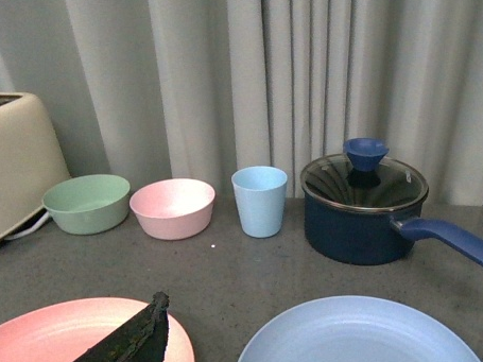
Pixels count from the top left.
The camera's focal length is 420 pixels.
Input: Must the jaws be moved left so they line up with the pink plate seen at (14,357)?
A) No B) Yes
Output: B)
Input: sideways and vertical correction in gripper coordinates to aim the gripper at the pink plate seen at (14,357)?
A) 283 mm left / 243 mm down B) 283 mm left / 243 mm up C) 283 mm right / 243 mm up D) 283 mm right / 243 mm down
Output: A)
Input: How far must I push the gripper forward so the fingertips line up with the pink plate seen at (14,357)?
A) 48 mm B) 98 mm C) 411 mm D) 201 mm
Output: D)
